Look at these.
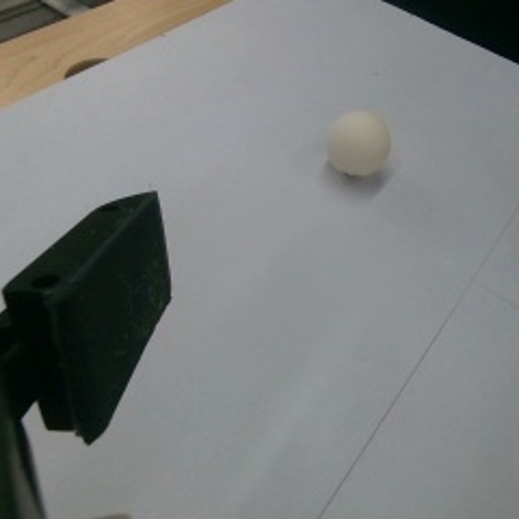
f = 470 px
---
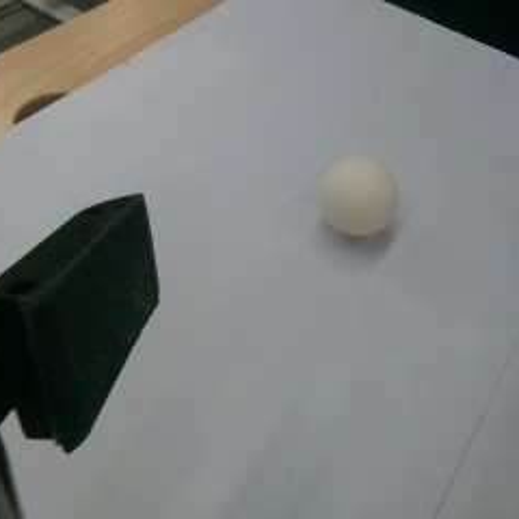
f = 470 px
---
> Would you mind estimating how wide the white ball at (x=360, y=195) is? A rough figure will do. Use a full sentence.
The physical width of the white ball at (x=360, y=195) comes out to 4 centimeters.
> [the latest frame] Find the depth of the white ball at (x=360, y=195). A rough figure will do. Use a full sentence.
The z-distance from the camera to the white ball at (x=360, y=195) is 22 centimeters.
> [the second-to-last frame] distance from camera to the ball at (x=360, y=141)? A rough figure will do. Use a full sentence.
The ball at (x=360, y=141) appears at a camera distance of 27 centimeters.
